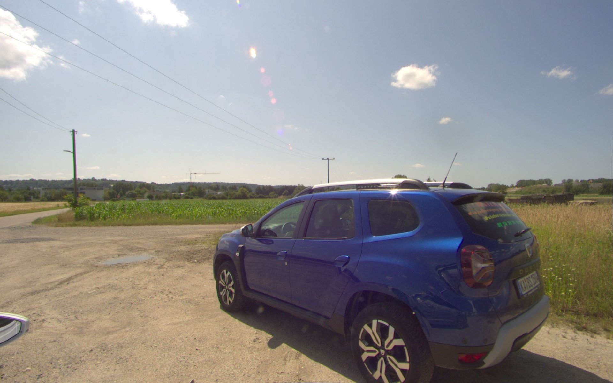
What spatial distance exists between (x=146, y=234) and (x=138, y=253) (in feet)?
15.4

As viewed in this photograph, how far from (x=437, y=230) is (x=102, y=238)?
42.6ft

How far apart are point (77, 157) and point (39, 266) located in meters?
31.6

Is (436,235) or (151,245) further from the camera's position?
(151,245)

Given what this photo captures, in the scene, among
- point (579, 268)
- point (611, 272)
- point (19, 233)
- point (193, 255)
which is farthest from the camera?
point (19, 233)

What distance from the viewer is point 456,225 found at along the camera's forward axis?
88.0 inches

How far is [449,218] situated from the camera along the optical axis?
2.27 m

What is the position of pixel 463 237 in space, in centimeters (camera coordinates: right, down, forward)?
(109, 27, 218)

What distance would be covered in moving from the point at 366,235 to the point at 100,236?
1311 cm

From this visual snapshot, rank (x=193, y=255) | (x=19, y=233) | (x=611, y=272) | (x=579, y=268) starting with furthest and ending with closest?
(x=19, y=233) → (x=193, y=255) → (x=579, y=268) → (x=611, y=272)

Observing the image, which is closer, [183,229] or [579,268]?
[579,268]

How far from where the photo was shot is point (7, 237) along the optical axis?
39.3ft

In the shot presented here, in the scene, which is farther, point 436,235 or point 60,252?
point 60,252

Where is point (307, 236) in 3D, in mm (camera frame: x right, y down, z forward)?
(5, 400, 3359)

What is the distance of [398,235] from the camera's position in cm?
251

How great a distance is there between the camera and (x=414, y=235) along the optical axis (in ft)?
7.84

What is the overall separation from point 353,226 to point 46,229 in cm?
1787

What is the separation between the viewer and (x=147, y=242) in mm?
10780

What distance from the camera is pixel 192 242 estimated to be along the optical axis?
10.8 metres

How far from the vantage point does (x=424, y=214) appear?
2.40 m

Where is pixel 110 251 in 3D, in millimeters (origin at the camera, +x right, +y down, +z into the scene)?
(-5700, 1527, 9113)

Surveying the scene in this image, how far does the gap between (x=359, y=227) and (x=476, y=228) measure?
0.94 m

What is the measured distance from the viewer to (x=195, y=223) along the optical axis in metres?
17.1
